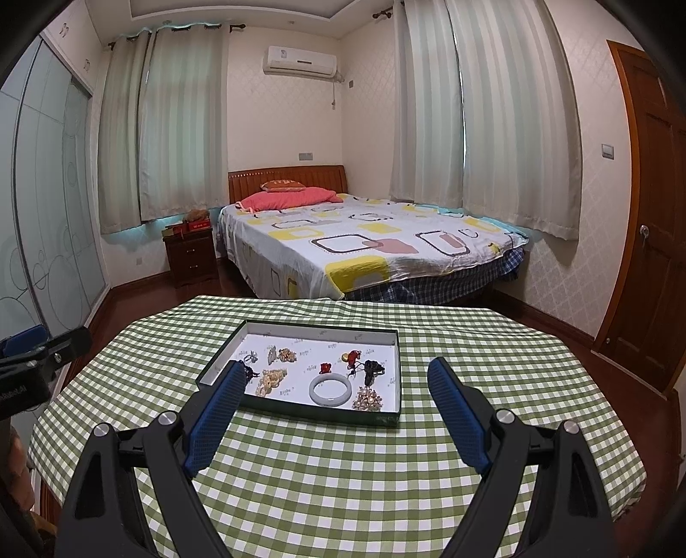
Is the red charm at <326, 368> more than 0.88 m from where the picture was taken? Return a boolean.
false
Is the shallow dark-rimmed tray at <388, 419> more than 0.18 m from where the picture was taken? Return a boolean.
true
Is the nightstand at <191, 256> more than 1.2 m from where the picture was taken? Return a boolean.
true
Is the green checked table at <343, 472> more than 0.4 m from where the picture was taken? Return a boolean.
false
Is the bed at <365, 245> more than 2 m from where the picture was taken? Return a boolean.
false
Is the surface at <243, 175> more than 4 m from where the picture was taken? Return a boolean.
false
